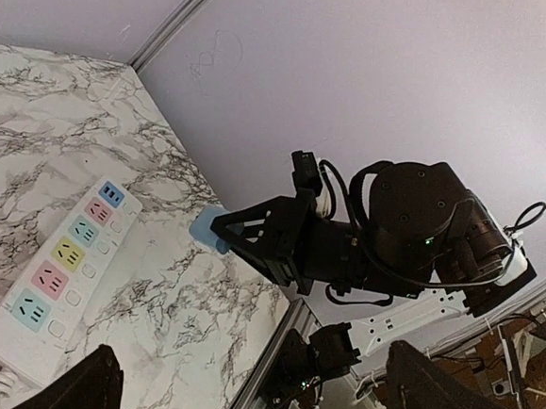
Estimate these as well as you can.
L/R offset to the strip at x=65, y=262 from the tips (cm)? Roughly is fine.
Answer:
left by 20 cm
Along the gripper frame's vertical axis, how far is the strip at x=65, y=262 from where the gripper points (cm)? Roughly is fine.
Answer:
down by 10 cm
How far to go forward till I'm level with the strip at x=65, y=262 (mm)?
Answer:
186 mm
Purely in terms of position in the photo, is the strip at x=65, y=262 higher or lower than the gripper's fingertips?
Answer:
higher
